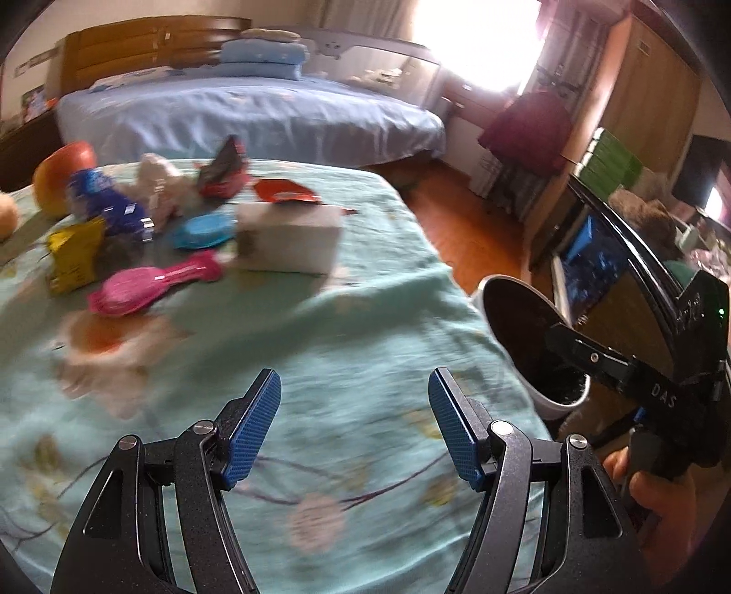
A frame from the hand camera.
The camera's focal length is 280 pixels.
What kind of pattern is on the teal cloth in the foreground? A floral pattern
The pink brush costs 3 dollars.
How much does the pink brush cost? The pink brush costs 3 dollars.
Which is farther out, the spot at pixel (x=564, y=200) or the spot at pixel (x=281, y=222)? That would be the spot at pixel (x=564, y=200).
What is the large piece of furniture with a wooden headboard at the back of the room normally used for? Sleeping on
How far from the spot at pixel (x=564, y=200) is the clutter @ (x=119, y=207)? Close to 161.6 centimeters.
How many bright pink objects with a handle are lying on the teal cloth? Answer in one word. One
